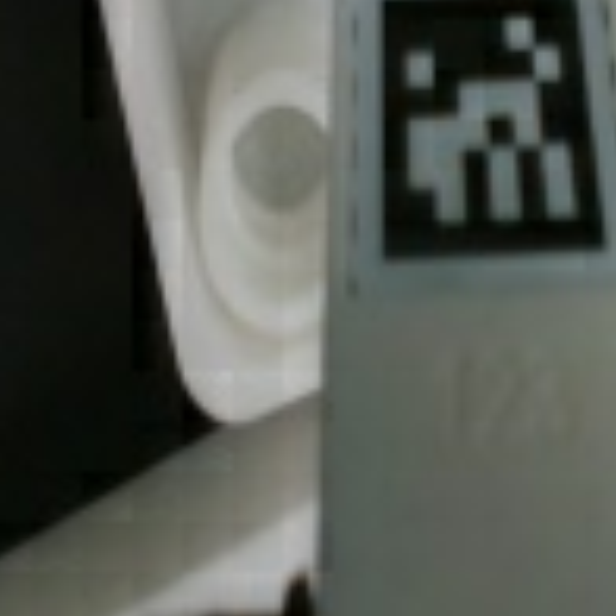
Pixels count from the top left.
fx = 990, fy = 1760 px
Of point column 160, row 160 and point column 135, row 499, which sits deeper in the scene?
Point column 135, row 499.
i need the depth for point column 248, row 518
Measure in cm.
Approximately 23.1 cm.
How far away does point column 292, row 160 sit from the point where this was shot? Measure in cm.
Approximately 22.7 cm.
